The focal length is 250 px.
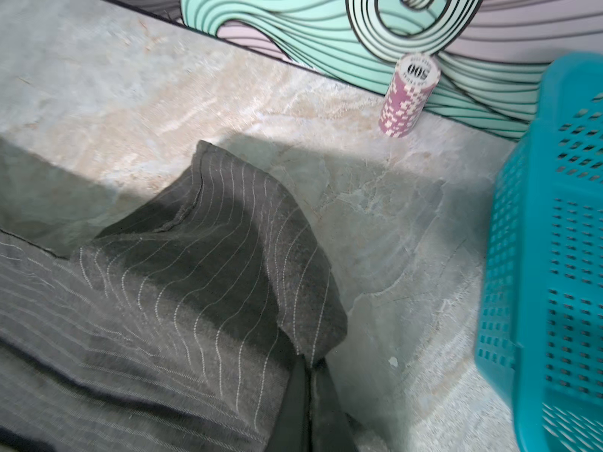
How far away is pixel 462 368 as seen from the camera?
22.5 centimetres

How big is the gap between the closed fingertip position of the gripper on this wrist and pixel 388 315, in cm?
16.7

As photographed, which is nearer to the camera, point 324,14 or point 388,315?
point 388,315

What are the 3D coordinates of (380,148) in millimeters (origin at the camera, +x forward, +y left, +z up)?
(278, -88, 80)

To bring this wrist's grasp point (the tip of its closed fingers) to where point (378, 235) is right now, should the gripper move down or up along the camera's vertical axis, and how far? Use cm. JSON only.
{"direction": "up", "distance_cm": 4.0}

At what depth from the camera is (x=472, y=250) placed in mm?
248

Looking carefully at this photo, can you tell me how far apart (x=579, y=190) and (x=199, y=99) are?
0.421 meters

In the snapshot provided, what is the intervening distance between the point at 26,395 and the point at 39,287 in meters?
0.080

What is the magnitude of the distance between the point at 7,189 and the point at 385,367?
42.9cm

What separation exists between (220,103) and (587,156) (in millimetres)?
371

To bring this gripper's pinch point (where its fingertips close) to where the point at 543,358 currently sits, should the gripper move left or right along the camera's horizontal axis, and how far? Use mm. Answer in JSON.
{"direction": "right", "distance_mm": 127}

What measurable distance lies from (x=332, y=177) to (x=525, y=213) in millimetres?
165

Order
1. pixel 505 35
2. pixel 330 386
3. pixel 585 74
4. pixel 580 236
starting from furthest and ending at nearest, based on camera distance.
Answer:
pixel 580 236 → pixel 505 35 → pixel 585 74 → pixel 330 386

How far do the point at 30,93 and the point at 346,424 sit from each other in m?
0.463

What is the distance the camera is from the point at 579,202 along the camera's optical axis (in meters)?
0.247

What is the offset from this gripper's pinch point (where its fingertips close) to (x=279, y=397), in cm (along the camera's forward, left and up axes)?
(4.0, 1.3, -3.5)

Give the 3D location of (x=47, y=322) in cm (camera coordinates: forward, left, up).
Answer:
(22.4, 21.6, -7.7)

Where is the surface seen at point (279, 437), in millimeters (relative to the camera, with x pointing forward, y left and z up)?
(59, 5, -45)

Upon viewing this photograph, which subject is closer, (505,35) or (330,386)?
(330,386)

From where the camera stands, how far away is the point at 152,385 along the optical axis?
208 millimetres

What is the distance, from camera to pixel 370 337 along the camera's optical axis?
235 millimetres

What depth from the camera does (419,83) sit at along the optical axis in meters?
0.219

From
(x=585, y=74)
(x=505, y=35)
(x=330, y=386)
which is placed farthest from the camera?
(x=505, y=35)

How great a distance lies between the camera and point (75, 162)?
0.949ft

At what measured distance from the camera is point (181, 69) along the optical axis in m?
0.314

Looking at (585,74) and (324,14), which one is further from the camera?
(324,14)

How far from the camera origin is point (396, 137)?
28.1 centimetres
